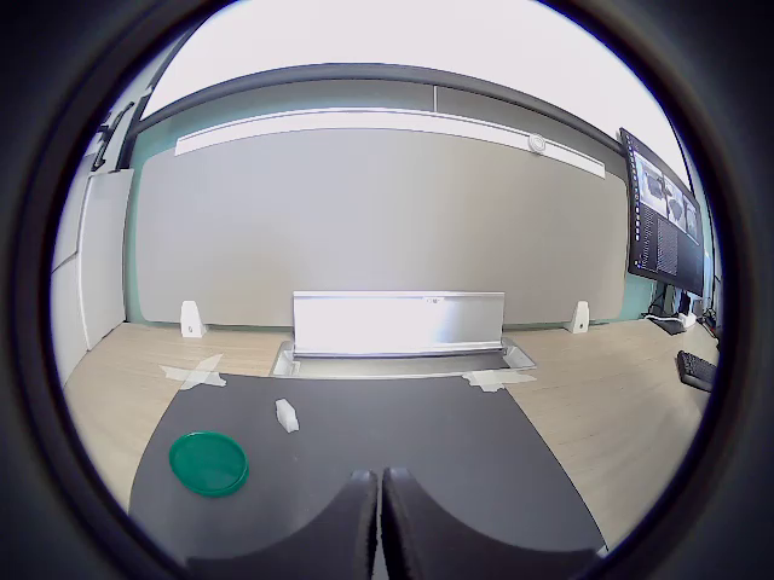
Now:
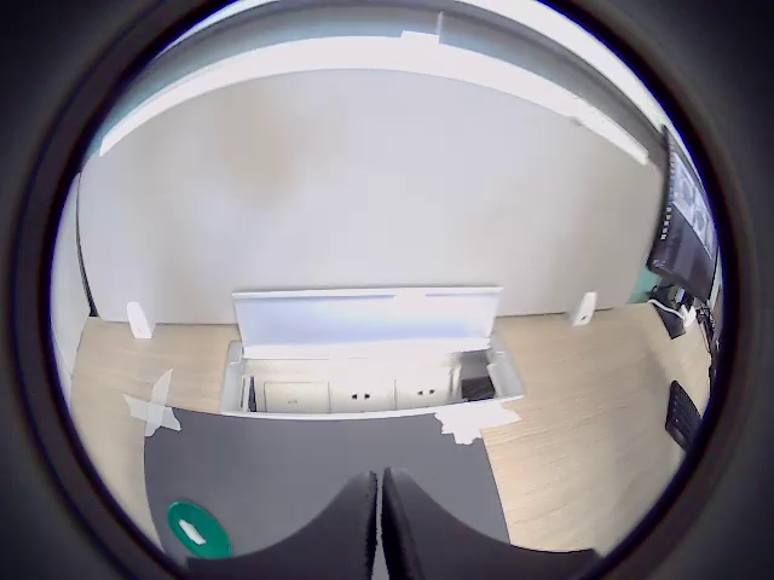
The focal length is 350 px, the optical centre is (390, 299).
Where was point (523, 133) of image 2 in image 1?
[498, 166]
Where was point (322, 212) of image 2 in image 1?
[370, 226]
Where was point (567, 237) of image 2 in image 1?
[548, 246]
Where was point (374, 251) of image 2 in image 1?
[406, 259]
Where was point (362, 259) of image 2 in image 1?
[398, 265]
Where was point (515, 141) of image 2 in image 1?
[494, 172]
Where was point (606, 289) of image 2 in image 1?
[596, 298]
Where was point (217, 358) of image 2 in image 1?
[270, 349]
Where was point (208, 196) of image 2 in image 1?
[286, 207]
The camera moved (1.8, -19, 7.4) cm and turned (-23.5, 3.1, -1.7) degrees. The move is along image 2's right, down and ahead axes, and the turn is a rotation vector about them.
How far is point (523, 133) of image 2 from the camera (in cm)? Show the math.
In image 1: (498, 166)
Lens distortion: too large to triangulate
Estimated depth ≈ 25.5 cm
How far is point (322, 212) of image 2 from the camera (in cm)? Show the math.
In image 1: (370, 226)
Lens distortion: small
Corrected for the turn = (370, 226) rotated by (23.5, -3.1, 1.7) degrees = (350, 49)
Shift in y = 49 - 212 = -163 px
Pixels from centre = 49 - 299 = -250 px
Depth = (focal length · move down - pixels from centre · move ahead) / shift = (350 · (-19) - (-250) · 7.4) / (-163) = (-6650 - (-1850)) / (-163) = -4800 / (-163) = 29.4 cm
